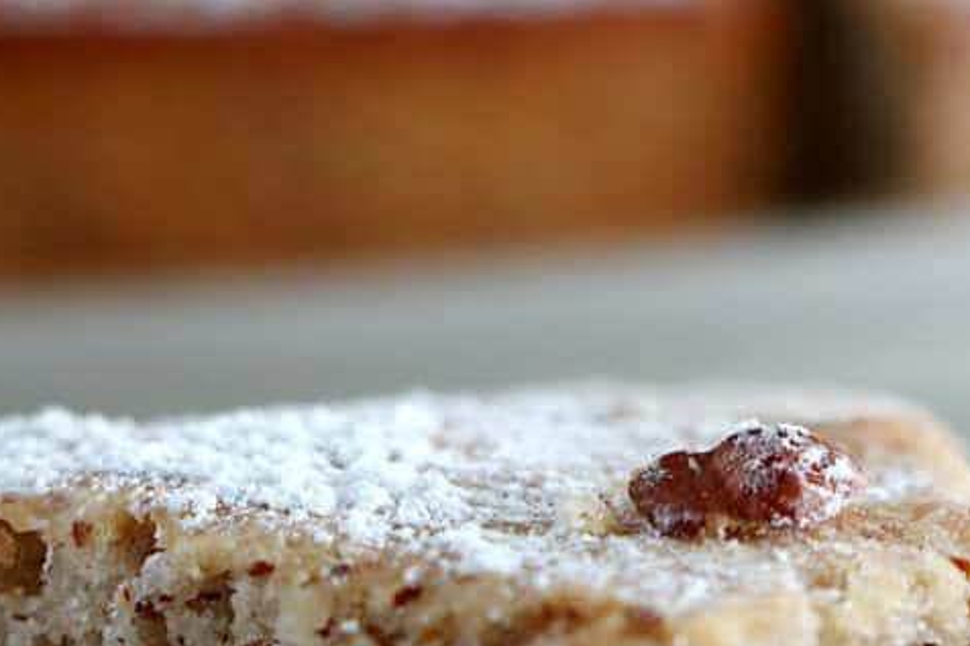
At what distance from the camera does the toasted hazelnut on top at (746, 483) appear? Measure in inches. A rough figure will do.
=> 9 inches
At what distance from the camera does the spot at pixel (43, 644) appear? Measure in inches. A rough figure will do.
=> 9 inches
At what distance from the camera does the spot at pixel (455, 634) appear? Measure in inches. A rough figure will do.
=> 9 inches
At what distance from the camera does the spot at pixel (842, 563) appear? Measure in inches. A rough figure will do.
=> 9 inches
